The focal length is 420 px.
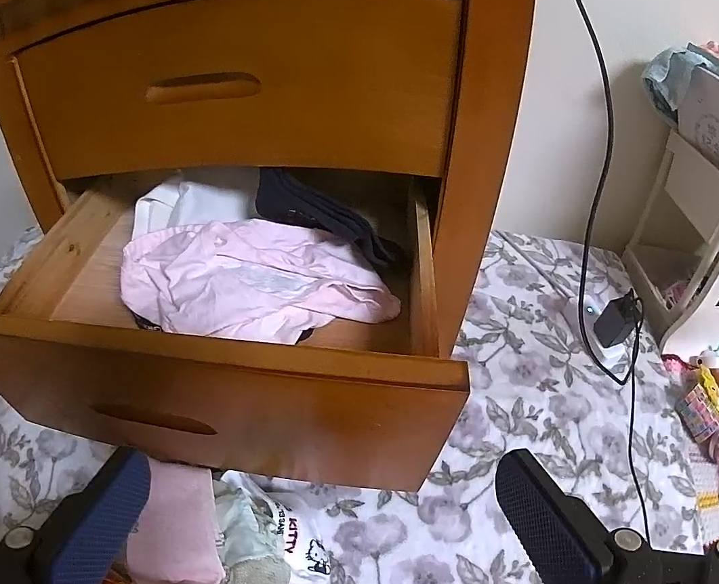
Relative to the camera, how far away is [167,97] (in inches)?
11.30

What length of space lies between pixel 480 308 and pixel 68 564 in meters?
0.590

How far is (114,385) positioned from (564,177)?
2.443 ft

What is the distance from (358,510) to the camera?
38.5 centimetres

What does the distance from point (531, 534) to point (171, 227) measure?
1.214 ft

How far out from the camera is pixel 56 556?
0.172 feet

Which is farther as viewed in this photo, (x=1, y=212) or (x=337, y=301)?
(x=1, y=212)

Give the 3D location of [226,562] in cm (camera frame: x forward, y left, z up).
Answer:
(25.6, 9.8, -20.6)

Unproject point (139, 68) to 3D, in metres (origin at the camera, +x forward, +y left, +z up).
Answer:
(0.264, 0.169, 0.184)

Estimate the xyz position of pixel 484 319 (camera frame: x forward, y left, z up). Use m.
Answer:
(0.581, -0.181, -0.037)

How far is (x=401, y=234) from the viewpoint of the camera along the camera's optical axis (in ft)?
1.431

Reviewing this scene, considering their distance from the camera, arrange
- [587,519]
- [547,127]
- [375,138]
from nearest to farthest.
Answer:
[587,519] → [375,138] → [547,127]

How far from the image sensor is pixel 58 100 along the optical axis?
0.899ft

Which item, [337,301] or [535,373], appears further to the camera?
[535,373]

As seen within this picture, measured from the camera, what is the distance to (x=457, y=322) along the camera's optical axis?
425mm

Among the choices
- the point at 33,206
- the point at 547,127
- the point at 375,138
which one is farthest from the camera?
the point at 547,127

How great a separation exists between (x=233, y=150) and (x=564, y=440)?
0.481m

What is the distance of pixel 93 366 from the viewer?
0.678 ft

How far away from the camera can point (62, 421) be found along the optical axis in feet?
0.905

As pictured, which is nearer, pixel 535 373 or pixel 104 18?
pixel 104 18

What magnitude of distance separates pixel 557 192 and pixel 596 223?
122mm

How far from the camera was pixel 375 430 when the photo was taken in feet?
0.728

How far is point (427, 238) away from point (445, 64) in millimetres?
137
